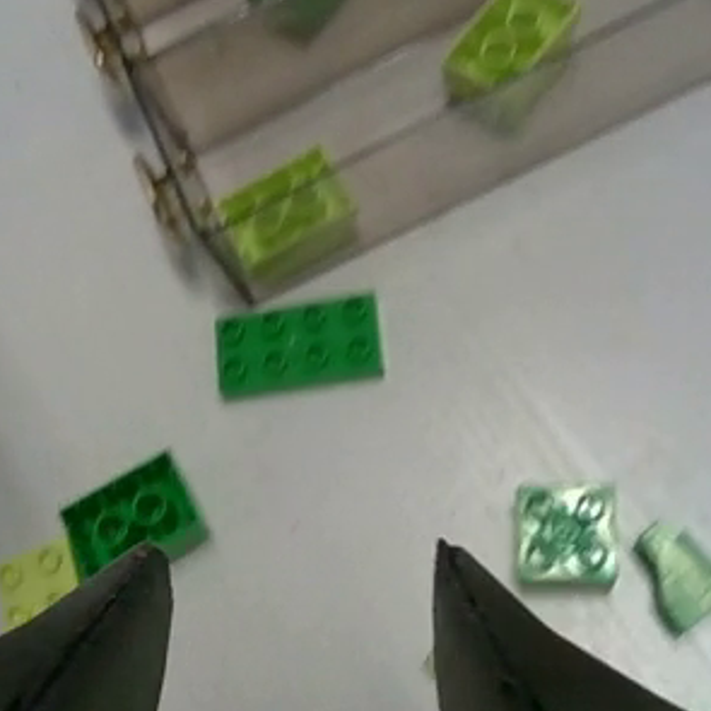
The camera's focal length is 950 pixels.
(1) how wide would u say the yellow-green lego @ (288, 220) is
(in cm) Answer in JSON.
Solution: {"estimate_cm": 4.6}
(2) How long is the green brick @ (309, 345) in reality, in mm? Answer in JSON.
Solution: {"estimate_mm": 63}
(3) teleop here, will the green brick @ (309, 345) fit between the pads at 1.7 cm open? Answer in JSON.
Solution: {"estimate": false}
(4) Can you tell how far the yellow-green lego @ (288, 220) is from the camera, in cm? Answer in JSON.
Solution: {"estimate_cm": 33.4}
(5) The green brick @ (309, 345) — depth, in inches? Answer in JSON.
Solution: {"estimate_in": 14.0}
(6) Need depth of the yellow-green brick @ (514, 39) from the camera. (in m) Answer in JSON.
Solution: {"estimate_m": 0.359}
